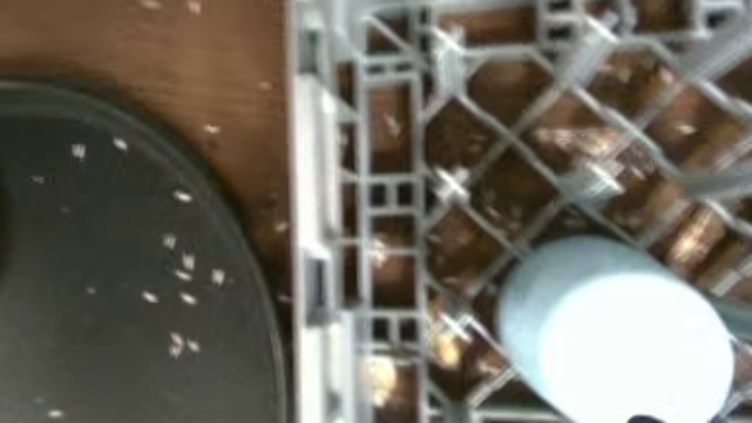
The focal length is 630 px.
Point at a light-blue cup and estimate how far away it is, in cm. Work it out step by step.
Pixel: (616, 338)
Opposite edges: (561, 414), (669, 271)
Span in the image = sqrt((669 - 561)^2 + (414 - 271)^2) = 179 px
Actual span: about 5.8 cm
Distance from the camera = focal length * actual span / span in the image = 630 * 5.8 / 179 = 20.4 cm
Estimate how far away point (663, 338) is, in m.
0.199
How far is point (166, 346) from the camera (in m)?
0.355
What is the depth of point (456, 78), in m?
0.281
